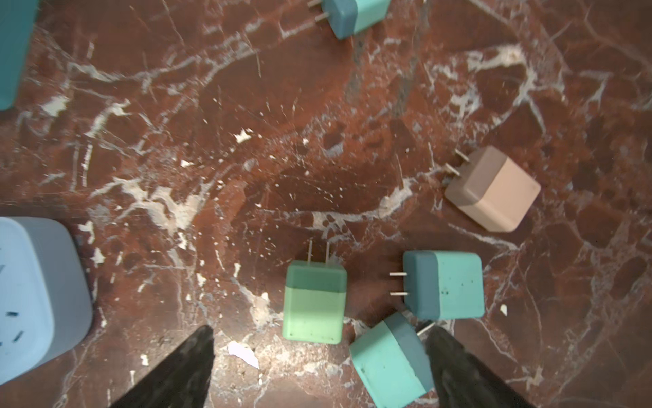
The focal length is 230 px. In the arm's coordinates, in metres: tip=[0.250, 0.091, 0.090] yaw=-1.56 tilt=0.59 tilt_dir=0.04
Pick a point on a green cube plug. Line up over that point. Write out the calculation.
Green cube plug: at (315, 281)
Spot straight below the gripper: (316, 297)
Gap right in the image: about 0.000 m
Gap up in the image: about 0.010 m
Image right, in the arm's axes = (cos(yaw), sin(yaw)) = (cos(-1.56), sin(-1.56)) = (0.011, -1.000)
Image up, in the arm's axes = (-sin(yaw), cos(yaw)) = (1.000, 0.011)
Move = gap right * image right + gap up * image up = 0.000 * (0.011, -1.000) + 0.010 * (1.000, 0.011) = (0.010, 0.000) m
Goal = tip + move = (0.250, 0.091) + (0.010, 0.000) = (0.260, 0.091) m
Distance to move = sqrt(0.010^2 + 0.000^2) = 0.010 m
Already lined up (within 0.02 m)? 0.010 < 0.02, so yes
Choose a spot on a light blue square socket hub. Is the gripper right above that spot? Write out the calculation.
Light blue square socket hub: at (442, 281)
Spot straight below the gripper: (316, 297)
Gap right in the image: about 0.084 m
Gap up in the image: about 0.010 m
Image right, in the arm's axes = (cos(yaw), sin(yaw)) = (cos(-1.56), sin(-1.56)) = (0.011, -1.000)
Image up, in the arm's axes = (-sin(yaw), cos(yaw)) = (1.000, 0.011)
Move = gap right * image right + gap up * image up = 0.084 * (0.011, -1.000) + 0.010 * (1.000, 0.011) = (0.011, -0.084) m
Goal = tip + move = (0.250, 0.091) + (0.011, -0.084) = (0.261, 0.007) m
Distance to move = sqrt(0.011^2 + (-0.084)^2) = 0.085 m
Lined up (within 0.02 m)? 0.085 >= 0.02, so no
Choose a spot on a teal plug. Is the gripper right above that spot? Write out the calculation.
Teal plug: at (351, 16)
Spot straight below the gripper: (316, 297)
Gap right in the image: about 0.028 m
Gap up in the image: about 0.195 m
Image right, in the arm's axes = (cos(yaw), sin(yaw)) = (cos(-1.56), sin(-1.56)) = (0.011, -1.000)
Image up, in the arm's axes = (-sin(yaw), cos(yaw)) = (1.000, 0.011)
Move = gap right * image right + gap up * image up = 0.028 * (0.011, -1.000) + 0.195 * (1.000, 0.011) = (0.195, -0.026) m
Goal = tip + move = (0.250, 0.091) + (0.195, -0.026) = (0.445, 0.065) m
Distance to move = sqrt(0.195^2 + (-0.026)^2) = 0.197 m
Lined up (within 0.02 m)? 0.197 >= 0.02, so no
